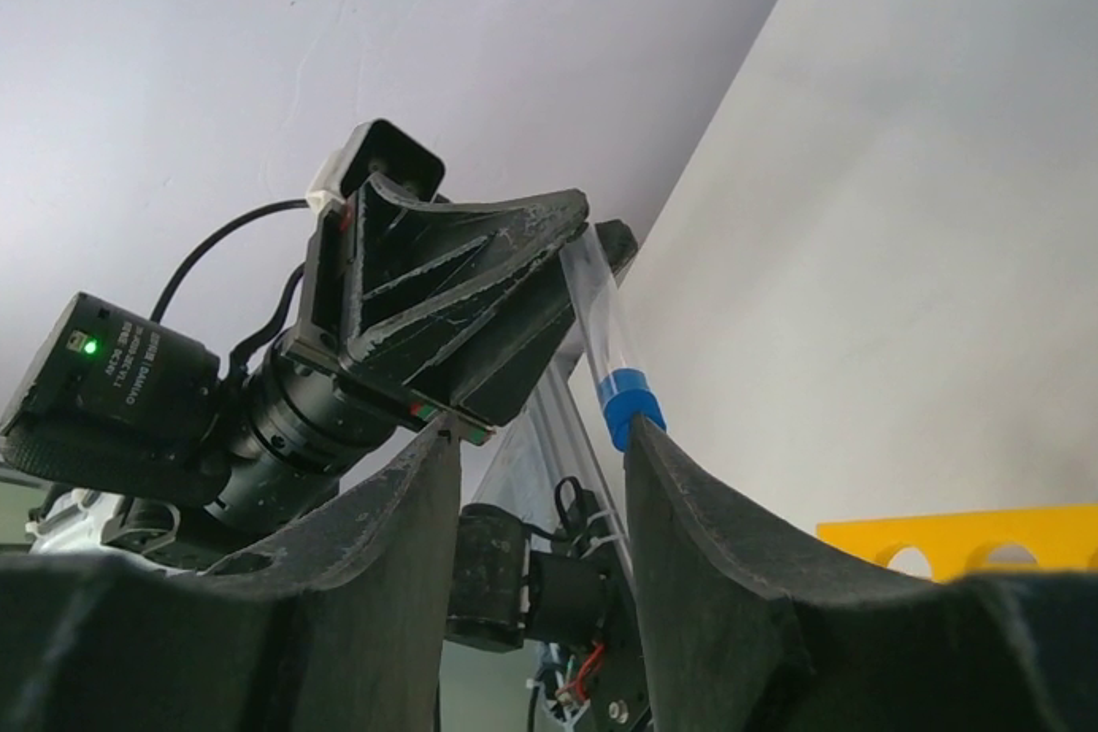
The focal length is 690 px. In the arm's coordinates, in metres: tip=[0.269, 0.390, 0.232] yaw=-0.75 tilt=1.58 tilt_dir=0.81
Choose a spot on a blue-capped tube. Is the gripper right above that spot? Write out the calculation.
Blue-capped tube: pixel (625, 394)
Going straight down, the gripper lands at: (965, 544)
Gap right in the image ≈ 0.014 m (measured parallel to the ground, though from here the point appears left of the landing spot)
Gap up in the image ≈ 0.005 m
Image right, in the arm's axes = (cos(yaw), sin(yaw)) = (cos(-0.75), sin(-0.75)) = (0.732, -0.682)
Image up, in the arm's axes = (-sin(yaw), cos(yaw)) = (0.682, 0.732)
Move = gap right · image right + gap up · image up = 0.014 · (0.732, -0.682) + 0.005 · (0.682, 0.732) = (0.014, -0.006) m
Goal = tip + move = (0.269, 0.390) + (0.014, -0.006) = (0.283, 0.384) m
Length of the move = √(0.014² + (-0.006)²) = 0.015 m
Lined up (within 0.02 m)? 0.015 < 0.02, so yes
